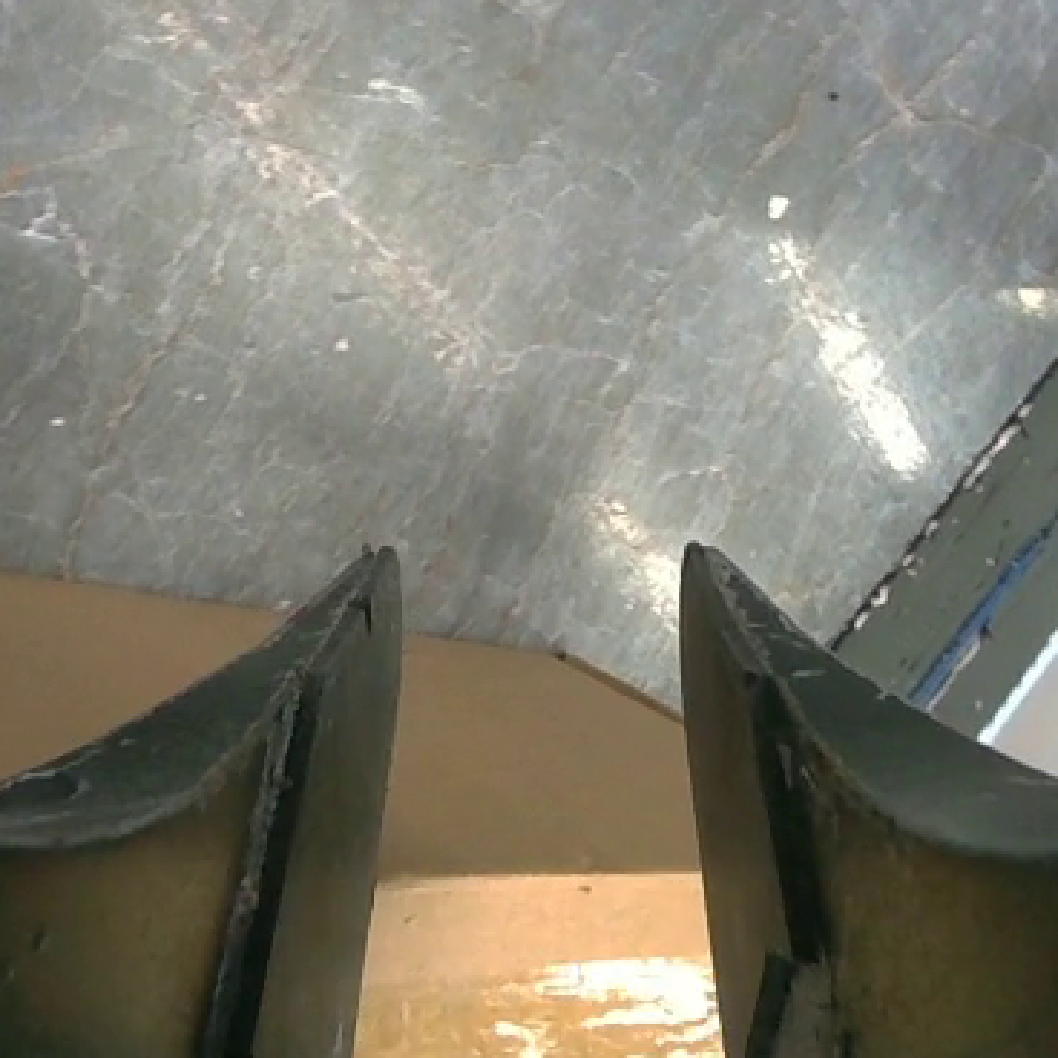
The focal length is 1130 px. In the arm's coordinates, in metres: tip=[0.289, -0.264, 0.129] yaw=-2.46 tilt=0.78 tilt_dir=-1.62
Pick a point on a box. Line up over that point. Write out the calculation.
Box: pixel (50, 662)
Going straight down, the gripper lands at: (237, 371)
Offset right in the picture ≈ -0.053 m
Offset up in the picture ≈ -0.028 m
Picture right, in the arm's axes = (cos(yaw), sin(yaw)) = (cos(-2.46), sin(-2.46)) = (-0.777, -0.630)
Picture up, in the arm's axes = (-sin(yaw), cos(yaw)) = (0.630, -0.777)
Move = offset right × picture right + offset up × picture up = -0.053 × (-0.777, -0.630) + (-0.028) × (0.630, -0.777) = (0.024, 0.055) m
Goal = tip + move = (0.289, -0.264) + (0.024, 0.055) = (0.313, -0.209) m
Distance to move = √(0.024² + 0.055²) = 0.060 m
Lined up already (within 0.02 m)? 0.060 ≥ 0.02, so no
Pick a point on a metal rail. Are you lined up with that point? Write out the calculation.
Metal rail: pixel (1050, 504)
Going straight down, the gripper lands at: (237, 371)
Offset right in the picture ≈ 0.323 m
Offset up in the picture ≈ -0.108 m
Picture right, in the arm's axes = (cos(yaw), sin(yaw)) = (cos(-2.46), sin(-2.46)) = (-0.777, -0.630)
Picture up, in the arm's axes = (-sin(yaw), cos(yaw)) = (0.630, -0.777)
Move = offset right × picture right + offset up × picture up = 0.323 × (-0.777, -0.630) + (-0.108) × (0.630, -0.777) = (-0.319, -0.120) m
Goal = tip + move = (0.289, -0.264) + (-0.319, -0.120) = (-0.030, -0.384) m
Distance to move = √((-0.319)² + (-0.120)²) = 0.341 m
Lined up (within 0.02 m)? 0.341 ≥ 0.02, so no
